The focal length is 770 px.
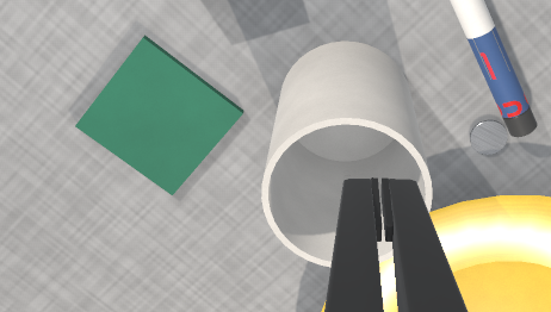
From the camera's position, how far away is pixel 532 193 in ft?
1.464

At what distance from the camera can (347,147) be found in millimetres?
438

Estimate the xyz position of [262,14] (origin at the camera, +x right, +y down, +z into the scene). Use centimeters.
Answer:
(-0.7, -7.6, 41.3)

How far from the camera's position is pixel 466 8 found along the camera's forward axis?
387 millimetres

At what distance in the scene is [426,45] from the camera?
413mm

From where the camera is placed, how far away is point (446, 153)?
43.9cm

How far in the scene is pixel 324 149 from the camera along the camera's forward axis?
44.0cm

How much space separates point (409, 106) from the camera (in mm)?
371

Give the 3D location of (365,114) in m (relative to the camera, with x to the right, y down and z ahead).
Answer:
(0.038, -0.017, 0.321)

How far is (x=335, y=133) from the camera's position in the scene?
435 mm
